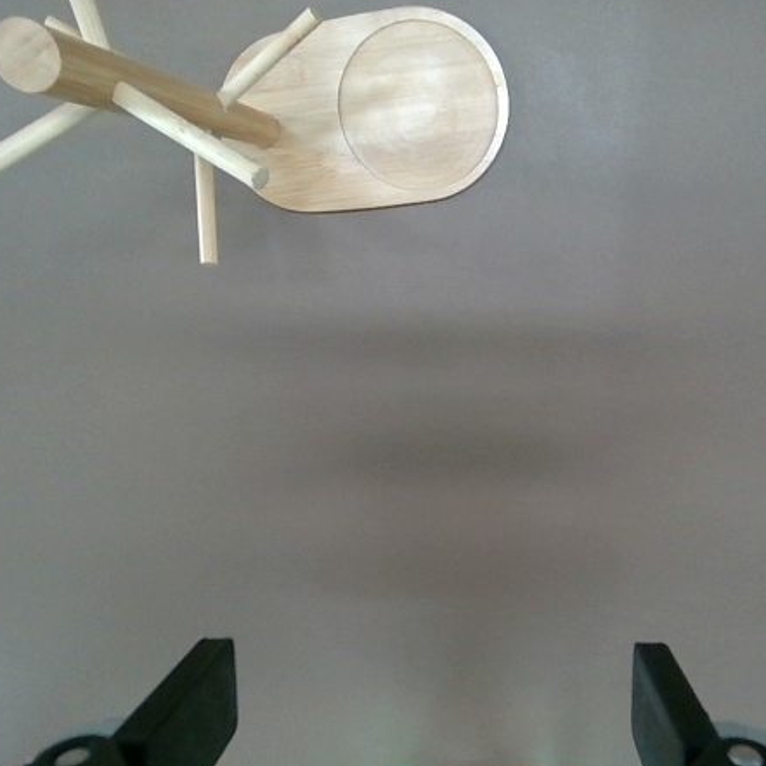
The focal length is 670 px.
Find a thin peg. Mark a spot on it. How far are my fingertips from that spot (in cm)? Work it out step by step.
Where the fingertips would meet: at (438, 651), depth ≈ 16.4 cm
Thin peg: at (130, 99), depth ≈ 27.7 cm
Ahead = object depth - fingertip depth = 27.7 - 16.4 = 11.3 cm
Right of the fingertips ≈ -13.5 cm
Down from the fingertips ≈ -18.6 cm
Distance = sqrt(ahead^2 + right^2 + down^2) = sqrt(11.3^2 + (-13.5)^2 + (-18.6)^2) = 25.6 cm
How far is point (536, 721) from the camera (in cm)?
68.5
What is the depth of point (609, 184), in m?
0.527
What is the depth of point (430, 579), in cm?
63.4
